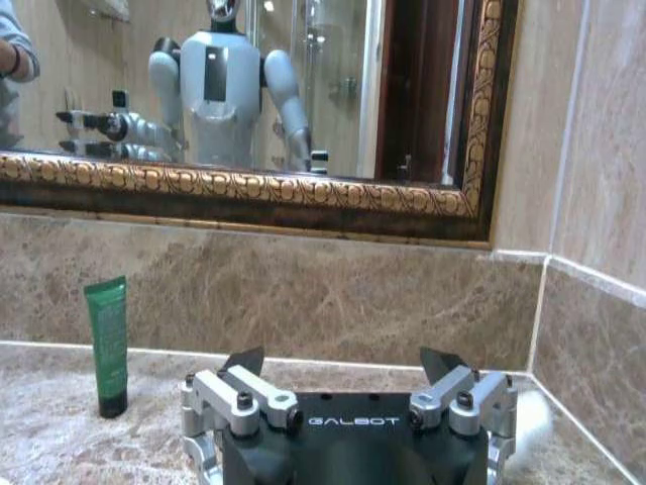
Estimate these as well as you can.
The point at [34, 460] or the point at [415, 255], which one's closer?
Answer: the point at [34, 460]
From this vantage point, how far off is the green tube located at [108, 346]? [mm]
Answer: 304 mm
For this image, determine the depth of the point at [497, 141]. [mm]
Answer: 392 mm
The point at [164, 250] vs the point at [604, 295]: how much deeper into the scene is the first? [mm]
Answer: 70 mm
